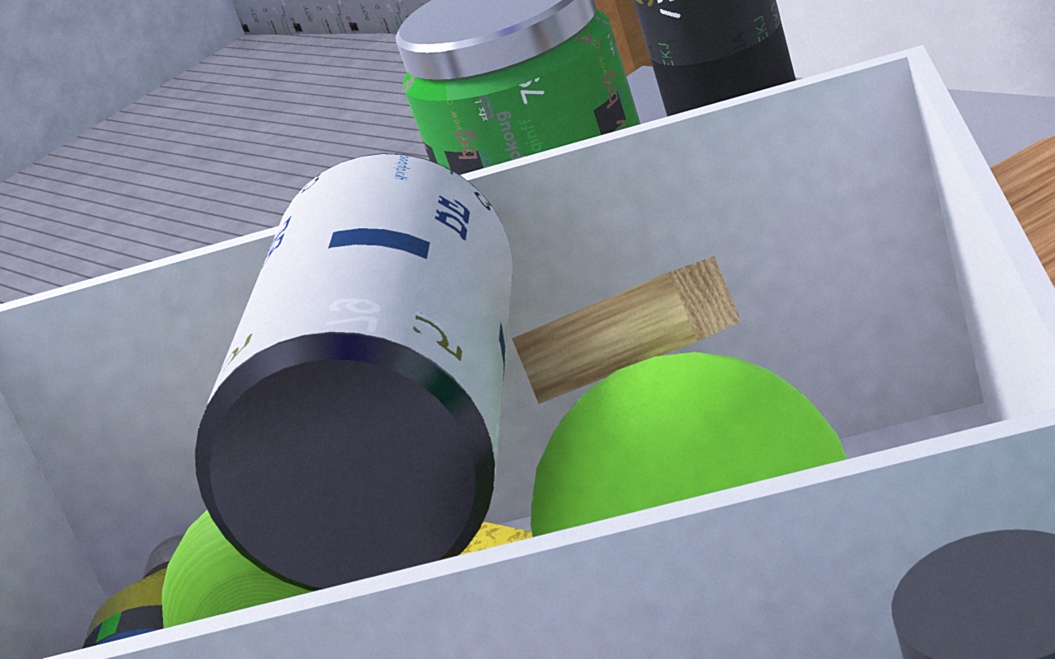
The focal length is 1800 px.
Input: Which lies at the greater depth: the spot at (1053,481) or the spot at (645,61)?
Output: the spot at (645,61)
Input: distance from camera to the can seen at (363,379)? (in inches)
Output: 15.0 inches
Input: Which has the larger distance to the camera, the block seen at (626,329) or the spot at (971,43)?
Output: the spot at (971,43)
